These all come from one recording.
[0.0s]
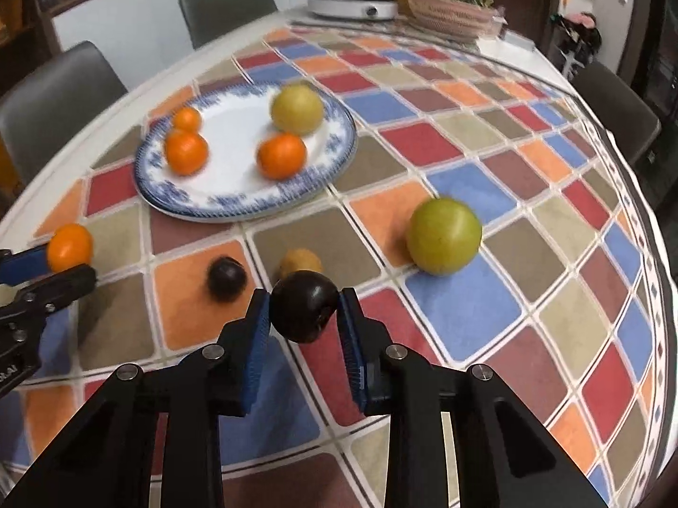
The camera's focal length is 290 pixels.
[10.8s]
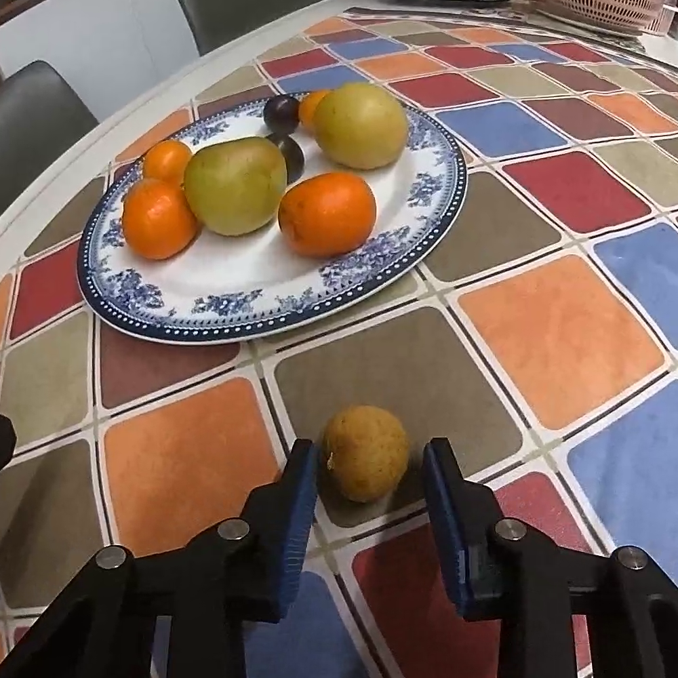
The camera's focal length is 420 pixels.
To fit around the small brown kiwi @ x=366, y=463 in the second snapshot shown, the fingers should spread 2.5 centimeters.
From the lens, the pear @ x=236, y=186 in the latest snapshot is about 16.5 centimeters away.
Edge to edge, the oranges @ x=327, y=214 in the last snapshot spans 4.0 centimeters.
